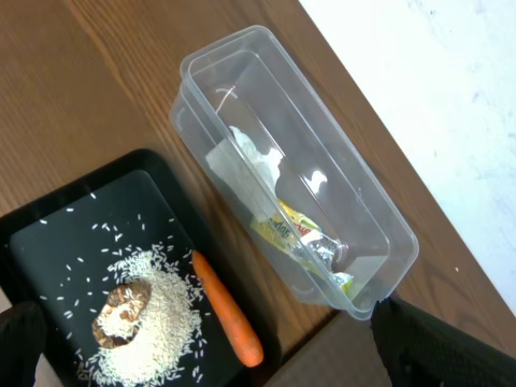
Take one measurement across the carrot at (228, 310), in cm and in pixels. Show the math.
Physical size ≈ 13.2 cm
Opposite edges: (199, 252), (256, 364)
Size in pixels = √((256 − 199)² + (364 − 252)²) = 126 px
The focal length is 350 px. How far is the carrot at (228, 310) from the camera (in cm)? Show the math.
Depth = focal length × physical size / size in pixels = 350 × 13.2 / 126 = 36.7 cm
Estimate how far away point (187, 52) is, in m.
0.47
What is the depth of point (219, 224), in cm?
42.2
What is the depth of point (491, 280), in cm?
57.9
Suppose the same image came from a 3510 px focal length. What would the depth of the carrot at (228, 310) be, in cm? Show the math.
Depth = focal length × physical size / size in pixels = 3510 × 13.2 / 126 = 367.7 cm
